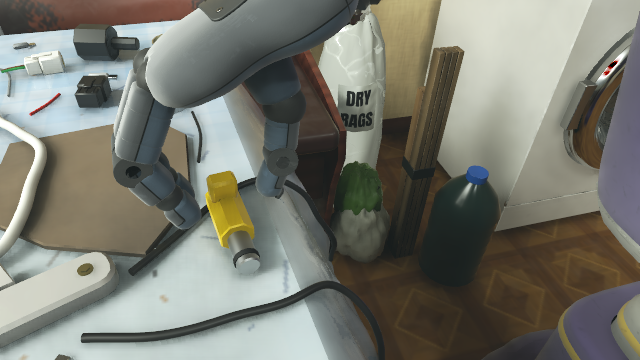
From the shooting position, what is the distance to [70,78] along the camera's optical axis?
40.6 centimetres

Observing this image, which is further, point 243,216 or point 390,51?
point 390,51

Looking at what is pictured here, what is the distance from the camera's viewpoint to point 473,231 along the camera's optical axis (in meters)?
1.026

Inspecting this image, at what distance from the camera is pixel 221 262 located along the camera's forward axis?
0.813 ft

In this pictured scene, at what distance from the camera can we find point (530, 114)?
1091 mm

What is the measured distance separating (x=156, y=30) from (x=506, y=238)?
1.146 meters

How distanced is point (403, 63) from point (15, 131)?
1371mm

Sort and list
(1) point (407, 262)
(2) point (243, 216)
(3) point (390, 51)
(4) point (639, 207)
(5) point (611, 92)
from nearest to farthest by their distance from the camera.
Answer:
(2) point (243, 216), (4) point (639, 207), (5) point (611, 92), (1) point (407, 262), (3) point (390, 51)

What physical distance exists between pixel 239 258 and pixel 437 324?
0.958 metres

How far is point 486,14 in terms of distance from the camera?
3.922ft

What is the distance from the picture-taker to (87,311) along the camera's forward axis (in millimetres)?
221

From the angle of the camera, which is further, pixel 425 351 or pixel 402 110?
pixel 402 110

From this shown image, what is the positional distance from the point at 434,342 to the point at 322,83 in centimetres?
66.0

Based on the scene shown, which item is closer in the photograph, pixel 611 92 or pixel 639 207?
pixel 639 207

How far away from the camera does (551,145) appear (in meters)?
1.128

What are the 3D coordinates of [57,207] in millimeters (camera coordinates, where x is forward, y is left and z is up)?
(269, 159, -17)

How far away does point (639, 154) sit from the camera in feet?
1.234

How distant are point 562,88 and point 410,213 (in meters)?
0.452

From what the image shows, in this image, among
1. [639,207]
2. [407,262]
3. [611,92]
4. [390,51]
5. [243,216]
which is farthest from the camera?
[390,51]

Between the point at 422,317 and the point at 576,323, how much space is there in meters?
0.568

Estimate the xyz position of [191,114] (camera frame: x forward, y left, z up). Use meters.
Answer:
(0.366, 0.106, 0.054)

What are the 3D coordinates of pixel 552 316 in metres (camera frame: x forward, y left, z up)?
(1.108, -0.581, -0.341)

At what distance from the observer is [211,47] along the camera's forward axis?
6.55 inches
